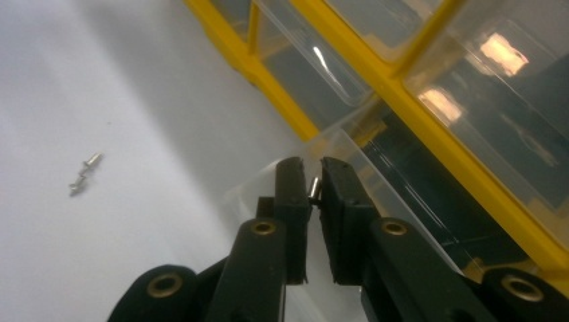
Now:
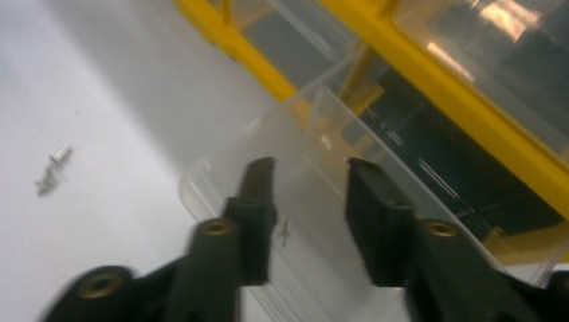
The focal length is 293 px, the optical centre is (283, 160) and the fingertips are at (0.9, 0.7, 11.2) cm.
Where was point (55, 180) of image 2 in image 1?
[86, 184]
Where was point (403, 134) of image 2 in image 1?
[400, 167]
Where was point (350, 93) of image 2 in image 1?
[359, 128]
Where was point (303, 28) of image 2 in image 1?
[325, 74]
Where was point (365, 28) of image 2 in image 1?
[379, 84]
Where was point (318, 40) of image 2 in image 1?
[337, 86]
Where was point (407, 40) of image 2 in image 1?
[411, 99]
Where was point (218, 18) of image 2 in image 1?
[243, 48]
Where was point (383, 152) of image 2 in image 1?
[380, 181]
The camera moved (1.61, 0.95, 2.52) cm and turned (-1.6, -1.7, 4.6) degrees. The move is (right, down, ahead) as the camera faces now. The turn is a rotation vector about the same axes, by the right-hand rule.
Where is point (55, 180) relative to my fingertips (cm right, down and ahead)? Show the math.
In image 1: (86, 184)
Lens distortion: small
With the camera's turn undone = (86, 184) rotated by (1.6, 1.7, -4.6) degrees = (101, 190)
Shift in x = 101 - 55 = 46 px
Pixels from centre = 101 - 283 = -182 px
Depth = (focal length × move right - pixels from centre × move ahead) / shift = (293 × 1.61 - (-182) × 2.52) / 46 = (471.73 - (-458.64)) / 46 = 930.37 / 46 = 20.2 cm
Right of the camera ≈ -15.9 cm
Down from the camera ≈ 1.4 cm
Offset = (right, down, depth) - fingertips = (-15.9, 1.4, 20.2) - (0.9, 0.7, 11.2) = (-16.8, 0.7, 9.0) cm
Between the fingers? no
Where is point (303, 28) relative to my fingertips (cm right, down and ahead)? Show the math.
In image 1: (325, 74)
Lens distortion: small
With the camera's turn undone = (325, 74) rotated by (1.6, 1.7, -4.6) degrees = (327, 61)
Shift in y = 61 - 28 = 33 px
Pixels from centre = 61 - 160 = -99 px
Depth = (focal length × move down - pixels from centre × move ahead) / shift = (293 × 0.95 - (-99) × 2.52) / 33 = (278.35 - (-249.48)) / 33 = 527.83 / 33 = 16.0 cm
Right of the camera = (x - centre x) × depth / focal length = (303 - 283) × 16.0 / 293 = 1.1 cm
Down from the camera = (y - centre y) × depth / focal length = (28 - 160) × 16.0 / 293 = -7.2 cm
Offset = (right, down, depth) - fingertips = (1.1, -7.2, 16.0) - (0.9, 0.7, 11.2) = (0.2, -7.9, 4.8) cm
Between the fingers? no
